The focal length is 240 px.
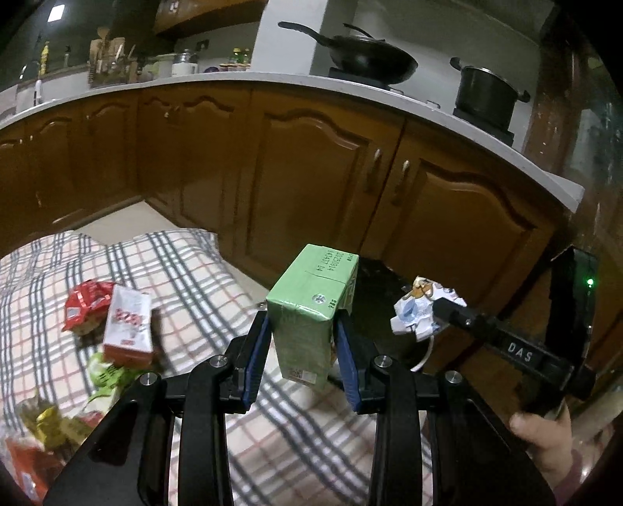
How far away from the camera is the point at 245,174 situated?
759 millimetres

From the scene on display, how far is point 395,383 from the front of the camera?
0.061m

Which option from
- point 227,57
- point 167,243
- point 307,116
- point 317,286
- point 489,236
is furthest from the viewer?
point 227,57

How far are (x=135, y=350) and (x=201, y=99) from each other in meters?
0.891

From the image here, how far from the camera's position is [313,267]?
0.131m

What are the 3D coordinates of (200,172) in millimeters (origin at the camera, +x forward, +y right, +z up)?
(880, -401, 341)

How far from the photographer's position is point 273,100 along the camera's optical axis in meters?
0.579

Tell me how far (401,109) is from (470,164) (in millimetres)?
195

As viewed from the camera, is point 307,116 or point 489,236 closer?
point 489,236

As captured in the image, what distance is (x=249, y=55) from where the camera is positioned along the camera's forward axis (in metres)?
1.027

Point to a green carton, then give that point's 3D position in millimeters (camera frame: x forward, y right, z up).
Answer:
[312, 311], at (107, 6, -25)

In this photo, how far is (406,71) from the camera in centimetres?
57.9

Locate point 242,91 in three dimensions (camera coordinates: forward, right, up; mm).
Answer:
(611, -178, 515)

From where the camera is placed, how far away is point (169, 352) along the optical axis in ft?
0.689

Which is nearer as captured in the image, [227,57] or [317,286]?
[317,286]

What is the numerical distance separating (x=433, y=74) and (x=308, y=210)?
834 millimetres

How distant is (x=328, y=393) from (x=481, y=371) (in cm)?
75.9

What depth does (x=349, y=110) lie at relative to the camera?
493 mm
